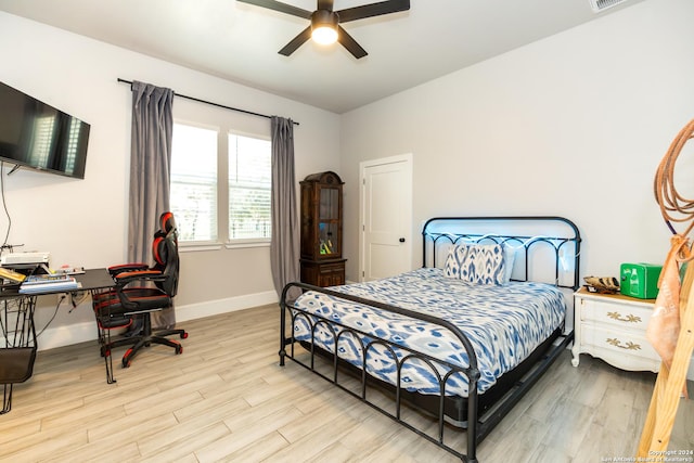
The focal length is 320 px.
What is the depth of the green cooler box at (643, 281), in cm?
236.1
